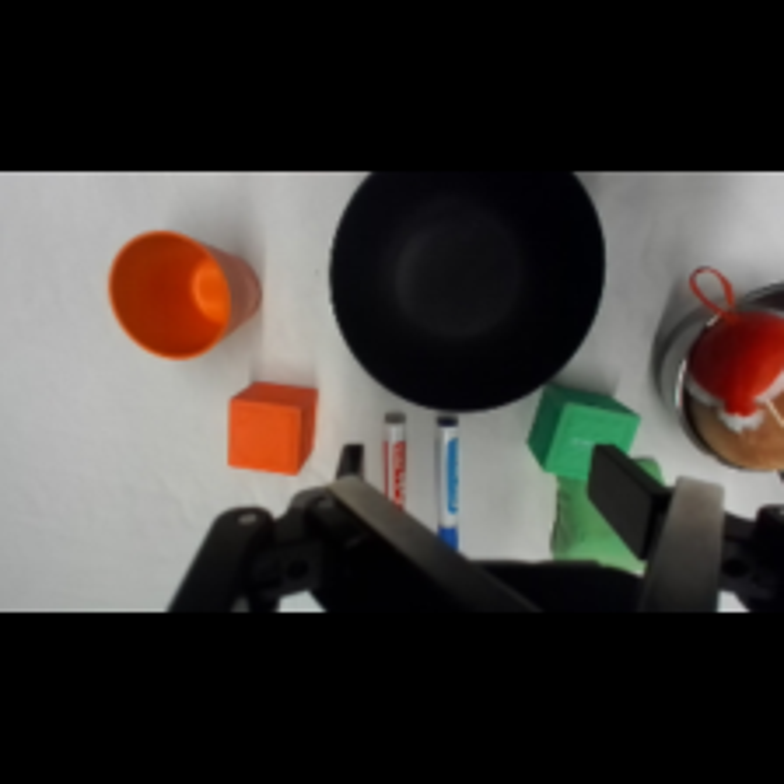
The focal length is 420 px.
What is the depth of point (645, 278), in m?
0.313
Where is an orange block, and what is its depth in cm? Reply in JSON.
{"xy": [271, 425], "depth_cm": 31.0}
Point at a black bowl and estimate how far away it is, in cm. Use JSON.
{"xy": [453, 288], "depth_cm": 32.3}
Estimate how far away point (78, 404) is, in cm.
36.8
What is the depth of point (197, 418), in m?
0.365
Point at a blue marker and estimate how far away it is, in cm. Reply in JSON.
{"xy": [446, 467], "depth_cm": 34.8}
